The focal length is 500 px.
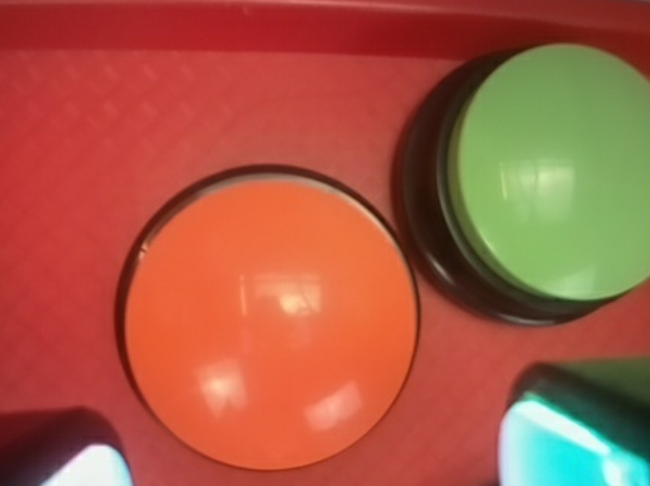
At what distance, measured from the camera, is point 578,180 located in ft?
0.42

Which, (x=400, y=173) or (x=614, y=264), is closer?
(x=614, y=264)

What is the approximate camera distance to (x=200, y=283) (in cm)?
11.7

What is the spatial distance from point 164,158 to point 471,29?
101mm

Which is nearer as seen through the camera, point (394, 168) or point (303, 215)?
point (303, 215)

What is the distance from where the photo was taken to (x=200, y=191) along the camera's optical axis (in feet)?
0.40

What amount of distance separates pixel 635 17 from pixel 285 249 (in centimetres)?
13.9

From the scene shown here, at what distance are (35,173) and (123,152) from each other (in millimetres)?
27

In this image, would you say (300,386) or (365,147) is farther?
(365,147)

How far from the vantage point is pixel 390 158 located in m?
0.16

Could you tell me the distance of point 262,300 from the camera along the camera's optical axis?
118mm

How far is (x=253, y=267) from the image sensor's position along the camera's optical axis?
11.9cm

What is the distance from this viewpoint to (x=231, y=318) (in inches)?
4.60

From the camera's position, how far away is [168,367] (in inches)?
4.54

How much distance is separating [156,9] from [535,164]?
0.369ft

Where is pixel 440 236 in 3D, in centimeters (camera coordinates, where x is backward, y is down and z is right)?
(-13.8, -0.2, 3.2)

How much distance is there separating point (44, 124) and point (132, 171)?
3.0 centimetres

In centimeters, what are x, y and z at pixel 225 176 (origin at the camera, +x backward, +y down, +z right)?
(-12.8, -1.7, -2.6)

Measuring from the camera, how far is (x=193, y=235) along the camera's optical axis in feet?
0.39

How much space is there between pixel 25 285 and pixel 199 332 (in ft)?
0.21

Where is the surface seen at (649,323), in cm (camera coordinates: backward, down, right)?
(-16.5, 2.7, 11.1)
